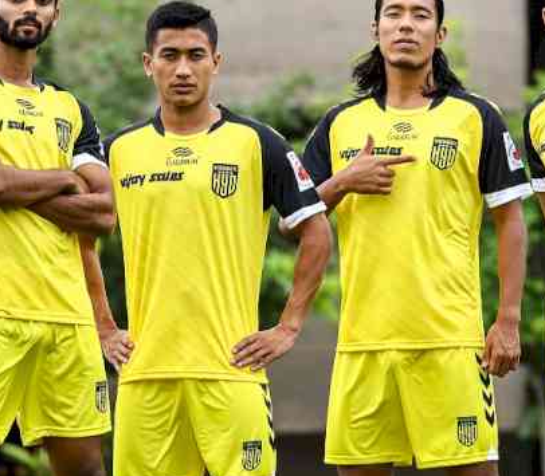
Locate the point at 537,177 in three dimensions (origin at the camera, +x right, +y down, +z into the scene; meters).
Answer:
(1.00, -0.23, 7.91)

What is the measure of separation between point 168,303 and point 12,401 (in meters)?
0.66

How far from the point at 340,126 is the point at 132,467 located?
154 cm

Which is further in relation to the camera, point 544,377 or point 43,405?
point 544,377

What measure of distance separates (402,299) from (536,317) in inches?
538

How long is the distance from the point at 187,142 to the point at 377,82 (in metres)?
0.88

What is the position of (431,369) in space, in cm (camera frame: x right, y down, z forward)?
(58, 48, 763)

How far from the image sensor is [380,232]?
769 cm

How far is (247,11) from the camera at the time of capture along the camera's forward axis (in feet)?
72.5

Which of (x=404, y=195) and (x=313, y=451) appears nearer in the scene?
(x=404, y=195)

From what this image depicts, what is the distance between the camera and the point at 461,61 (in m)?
20.8

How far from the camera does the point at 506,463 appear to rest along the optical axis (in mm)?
23446

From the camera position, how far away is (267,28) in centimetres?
2210

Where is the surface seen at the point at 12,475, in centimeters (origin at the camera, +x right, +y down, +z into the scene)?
(-312, 286, 2504)

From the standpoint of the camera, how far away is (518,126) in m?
20.5

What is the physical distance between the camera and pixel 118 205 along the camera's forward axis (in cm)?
771

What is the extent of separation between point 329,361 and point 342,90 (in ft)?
9.78

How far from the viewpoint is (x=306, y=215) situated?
763 cm

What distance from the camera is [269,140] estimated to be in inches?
303

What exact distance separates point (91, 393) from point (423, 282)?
1.27m

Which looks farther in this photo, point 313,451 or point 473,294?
point 313,451
